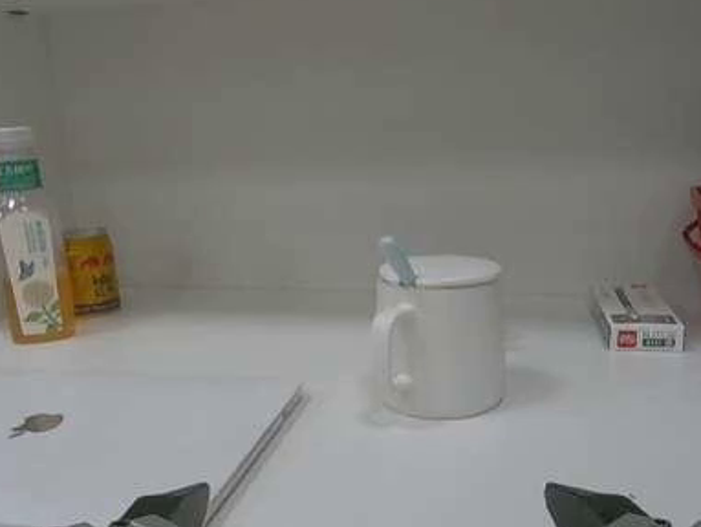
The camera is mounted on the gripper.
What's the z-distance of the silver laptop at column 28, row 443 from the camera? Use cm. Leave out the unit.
43.7

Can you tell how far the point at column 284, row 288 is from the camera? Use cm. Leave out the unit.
85.8

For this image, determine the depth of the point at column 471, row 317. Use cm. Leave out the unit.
46.8

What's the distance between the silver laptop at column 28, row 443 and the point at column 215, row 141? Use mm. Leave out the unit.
481

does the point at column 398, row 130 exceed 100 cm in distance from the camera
no

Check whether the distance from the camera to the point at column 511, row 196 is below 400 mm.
no

